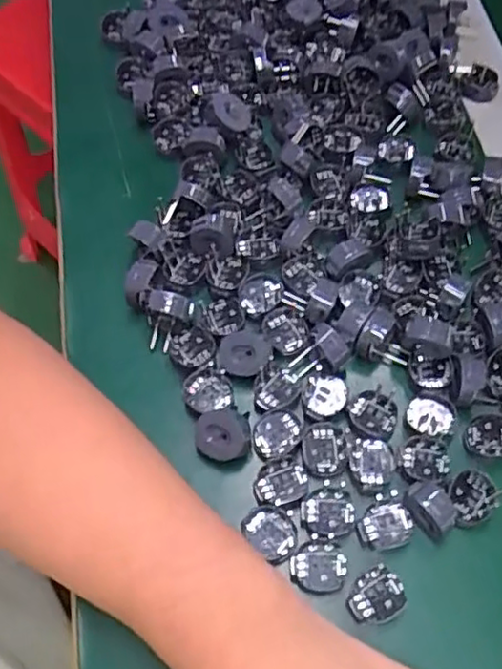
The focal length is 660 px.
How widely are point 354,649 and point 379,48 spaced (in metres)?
0.395

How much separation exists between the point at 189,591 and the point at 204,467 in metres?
0.104

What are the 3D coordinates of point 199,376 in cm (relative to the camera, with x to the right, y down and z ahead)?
(-2.9, 2.4, 37.6)

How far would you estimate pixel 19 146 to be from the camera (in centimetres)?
113.7

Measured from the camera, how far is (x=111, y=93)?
1.612ft

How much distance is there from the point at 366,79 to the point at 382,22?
0.061 m

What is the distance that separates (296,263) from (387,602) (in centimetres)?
20.1

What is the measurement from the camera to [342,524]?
33.5 centimetres

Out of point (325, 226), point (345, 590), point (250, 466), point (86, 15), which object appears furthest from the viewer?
point (86, 15)

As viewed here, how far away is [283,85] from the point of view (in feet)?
1.556

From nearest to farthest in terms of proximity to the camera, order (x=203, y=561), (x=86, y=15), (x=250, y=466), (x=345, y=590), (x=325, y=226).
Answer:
(x=203, y=561)
(x=345, y=590)
(x=250, y=466)
(x=325, y=226)
(x=86, y=15)

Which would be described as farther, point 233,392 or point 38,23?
point 38,23

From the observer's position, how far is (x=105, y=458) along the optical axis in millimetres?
310

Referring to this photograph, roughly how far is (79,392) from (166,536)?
9.1cm

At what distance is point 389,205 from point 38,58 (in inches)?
22.81

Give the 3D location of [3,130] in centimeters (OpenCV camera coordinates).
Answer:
(-39.7, -32.9, 109.9)

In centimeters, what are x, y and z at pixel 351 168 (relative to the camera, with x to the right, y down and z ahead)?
(6.7, -11.0, 43.3)

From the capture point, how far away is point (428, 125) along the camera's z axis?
1.503 feet

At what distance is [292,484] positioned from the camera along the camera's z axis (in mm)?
347

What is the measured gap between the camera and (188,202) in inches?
16.65

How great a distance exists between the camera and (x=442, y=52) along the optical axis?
463 mm

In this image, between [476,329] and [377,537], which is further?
[476,329]

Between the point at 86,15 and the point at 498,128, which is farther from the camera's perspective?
the point at 86,15
